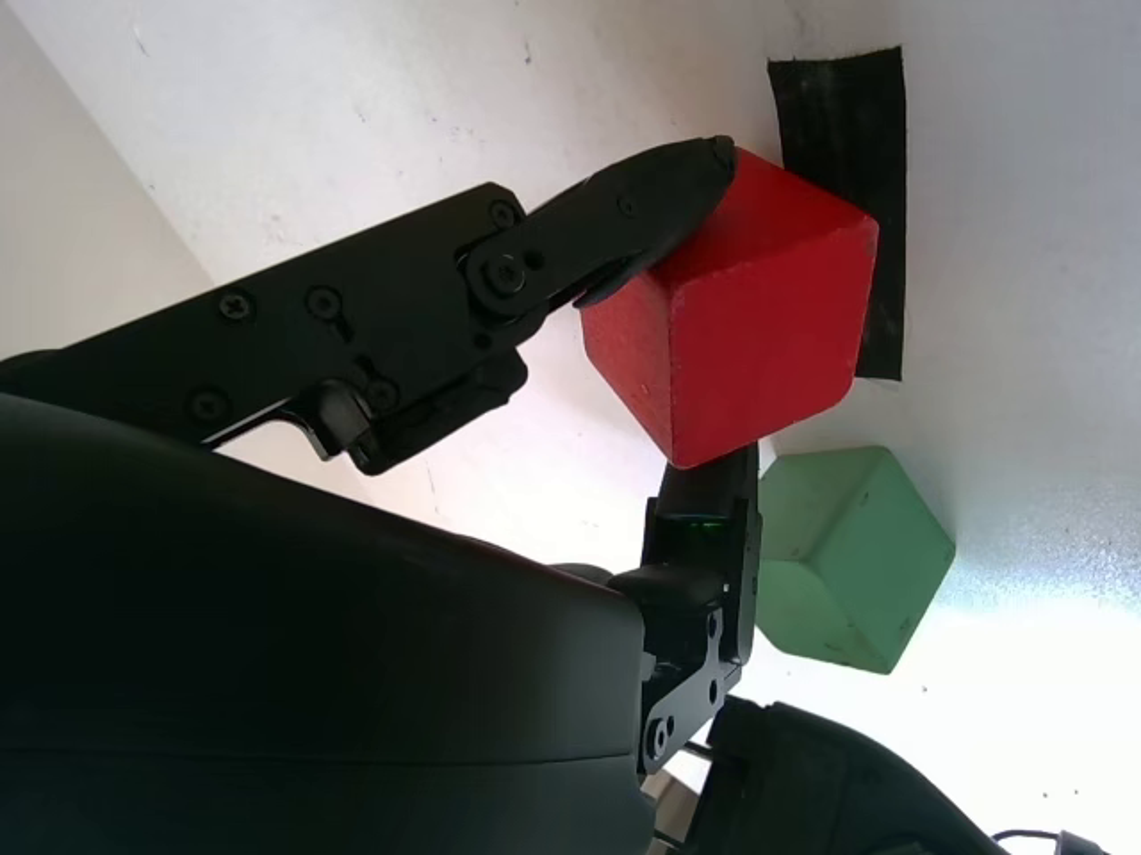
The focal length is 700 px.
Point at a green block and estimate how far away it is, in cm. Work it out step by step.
Position in the image: (858, 556)
Edges: (853, 664), (859, 449)
Span in the image = √((859 − 853)² + (664 − 449)²) = 215 px
Real span ≈ 6.6 cm
Depth = focal length × real span / span in the image = 700 × 6.6 / 215 = 21.5 cm
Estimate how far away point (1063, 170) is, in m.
0.13
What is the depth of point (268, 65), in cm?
29.5
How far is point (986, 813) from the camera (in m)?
0.33
